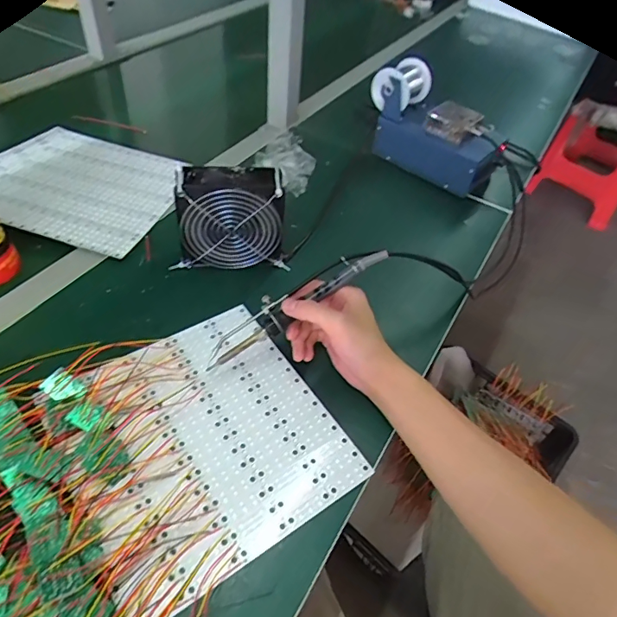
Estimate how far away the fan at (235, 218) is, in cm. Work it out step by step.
Edges: (176, 214), (284, 214)
Physical span ≈ 12.5 cm
Span in pixels = 284 - 176 = 108 px
Focal length ≈ 480 px
Depth = focal length * physical span / span in pixels = 480 * 12.5 / 108 = 55.6 cm
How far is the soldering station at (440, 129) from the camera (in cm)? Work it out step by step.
Edges: (371, 86), (500, 153)
Physical span ≈ 21.5 cm
Span in pixels = sqrt((500 - 371)^2 + (153 - 86)^2) = 145 px
Depth = focal length * physical span / span in pixels = 480 * 21.5 / 145 = 71.2 cm
